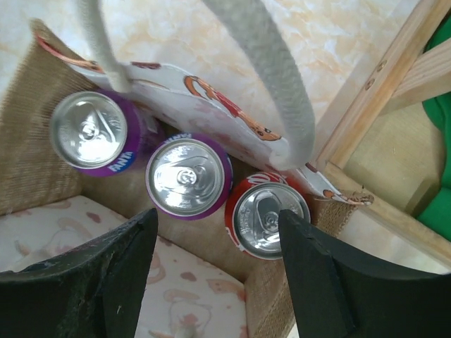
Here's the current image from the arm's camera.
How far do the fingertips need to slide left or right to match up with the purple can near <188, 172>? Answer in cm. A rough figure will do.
Left by 2 cm.
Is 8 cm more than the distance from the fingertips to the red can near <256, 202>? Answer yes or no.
Yes.
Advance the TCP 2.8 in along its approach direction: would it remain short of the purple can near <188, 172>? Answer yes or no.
No.
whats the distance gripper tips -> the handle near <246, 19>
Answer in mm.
104 mm.
